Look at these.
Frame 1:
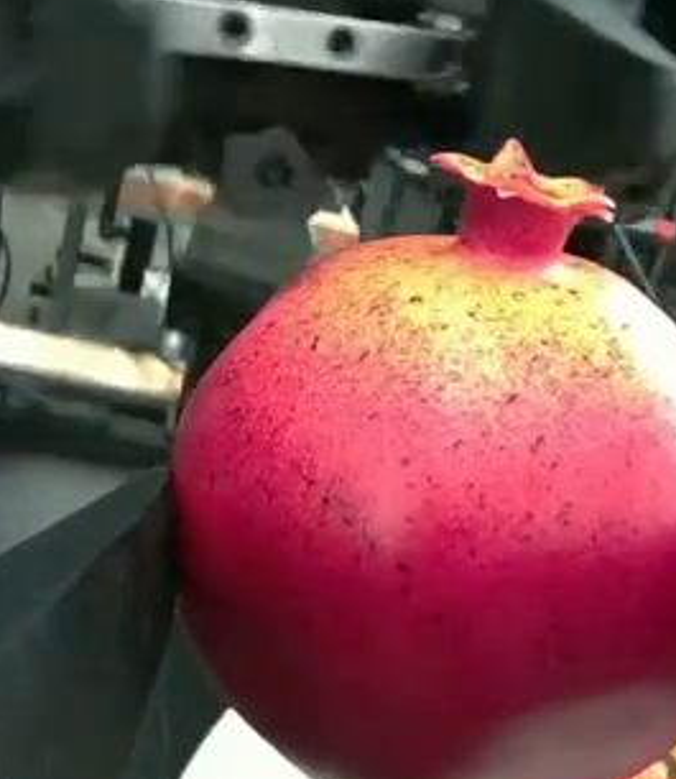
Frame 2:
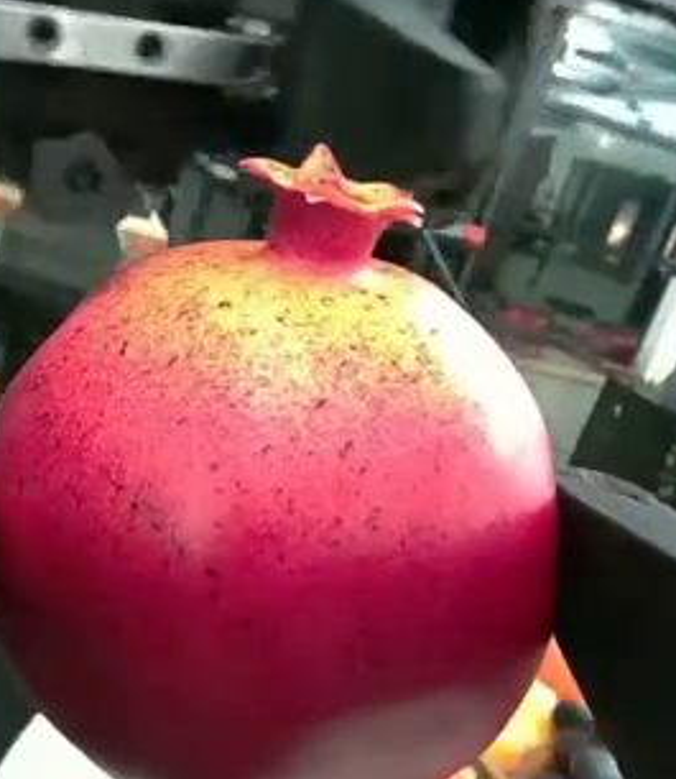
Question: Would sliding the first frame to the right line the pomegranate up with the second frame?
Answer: No

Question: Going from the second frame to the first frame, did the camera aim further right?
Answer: No

